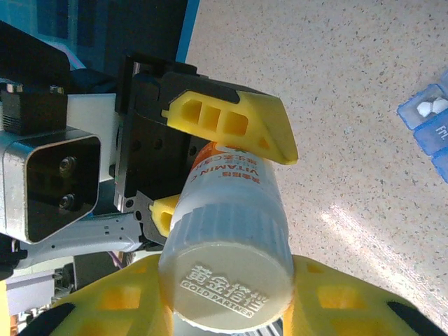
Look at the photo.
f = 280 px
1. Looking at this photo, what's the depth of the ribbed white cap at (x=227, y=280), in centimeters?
Approx. 7.5 centimeters.
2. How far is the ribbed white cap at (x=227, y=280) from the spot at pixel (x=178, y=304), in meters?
Approx. 0.017 meters.
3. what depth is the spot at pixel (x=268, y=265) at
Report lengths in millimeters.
Approx. 72 millimeters.
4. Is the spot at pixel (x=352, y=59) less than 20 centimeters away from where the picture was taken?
Nope.
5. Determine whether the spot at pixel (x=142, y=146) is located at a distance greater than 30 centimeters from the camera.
Nope.
